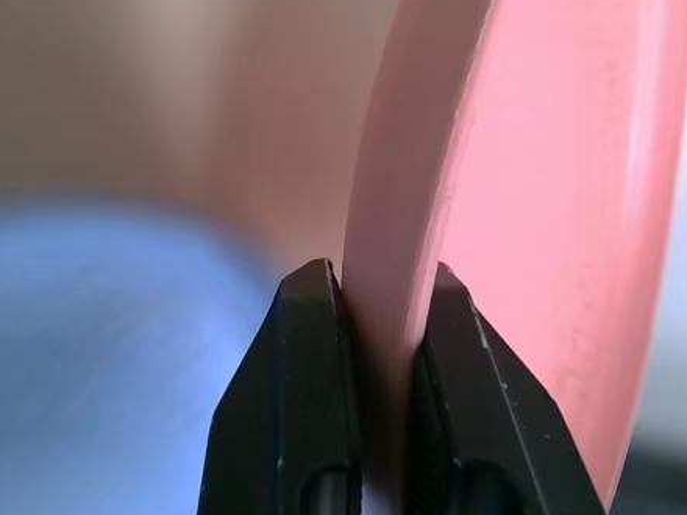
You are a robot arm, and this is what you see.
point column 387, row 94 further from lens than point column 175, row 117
No
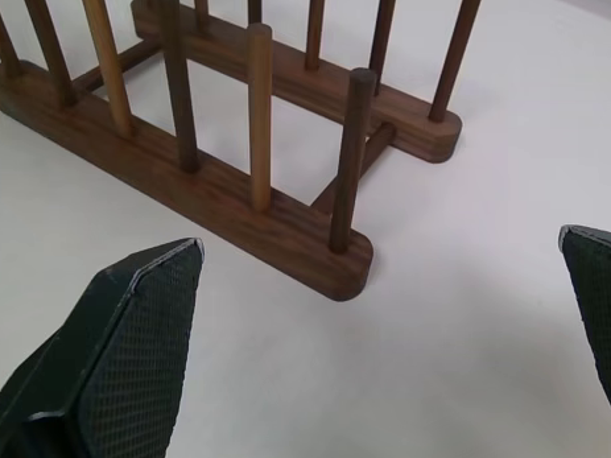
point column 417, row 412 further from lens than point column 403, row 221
No
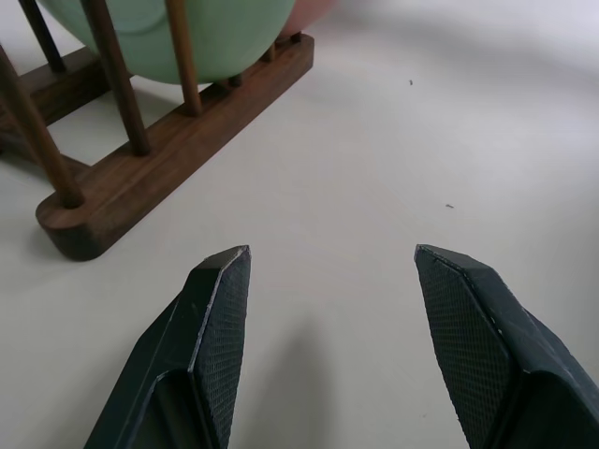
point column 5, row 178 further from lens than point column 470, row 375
Yes
